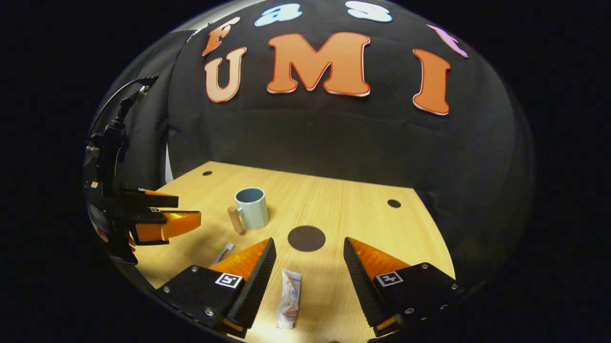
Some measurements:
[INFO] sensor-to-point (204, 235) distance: 27.7 cm
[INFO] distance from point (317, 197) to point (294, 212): 9.9 cm
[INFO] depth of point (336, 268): 24.2 cm
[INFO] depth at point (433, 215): 56.3 cm
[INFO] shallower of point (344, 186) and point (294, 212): point (294, 212)
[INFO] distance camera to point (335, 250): 28.7 cm
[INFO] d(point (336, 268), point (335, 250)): 5.1 cm
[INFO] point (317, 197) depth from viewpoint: 46.2 cm
